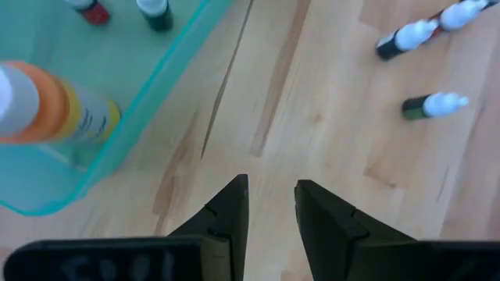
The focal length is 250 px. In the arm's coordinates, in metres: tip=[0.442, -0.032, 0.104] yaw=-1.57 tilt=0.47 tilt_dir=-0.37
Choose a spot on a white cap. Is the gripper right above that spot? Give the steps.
White cap: pixel (19, 100)
Going straight down, the gripper lands at: (245, 177)
Error right in the image ≈ -0.097 m
Error up in the image ≈ 0.033 m
Image right, in the arm's axes = (cos(yaw), sin(yaw)) = (cos(-1.57), sin(-1.57)) = (0.001, -1.000)
Image up, in the arm's axes = (-sin(yaw), cos(yaw)) = (1.000, 0.001)
Move = error right × image right + error up × image up = -0.097 × (0.001, -1.000) + 0.033 × (1.000, 0.001) = (0.033, 0.097) m
Goal = tip + move = (0.442, -0.032) + (0.033, 0.097) = (0.475, 0.065) m
Distance to move = √(0.033² + 0.097²) = 0.102 m
Lined up (within 0.02 m)? 0.102 ≥ 0.02, so no
